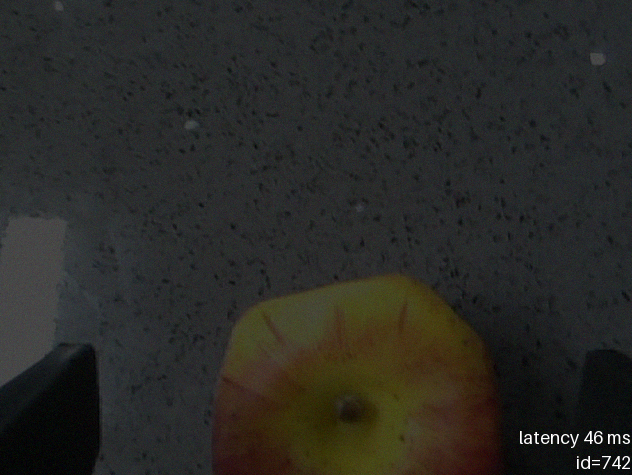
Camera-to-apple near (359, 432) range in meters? 0.148
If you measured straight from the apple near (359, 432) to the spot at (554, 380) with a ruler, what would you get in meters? 0.082
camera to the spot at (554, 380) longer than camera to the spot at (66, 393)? yes
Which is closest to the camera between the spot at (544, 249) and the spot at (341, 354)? spot at (341, 354)
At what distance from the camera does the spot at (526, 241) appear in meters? 0.217
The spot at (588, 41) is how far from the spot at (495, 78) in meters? 0.033
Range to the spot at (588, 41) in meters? 0.233
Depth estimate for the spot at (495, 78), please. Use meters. 0.233
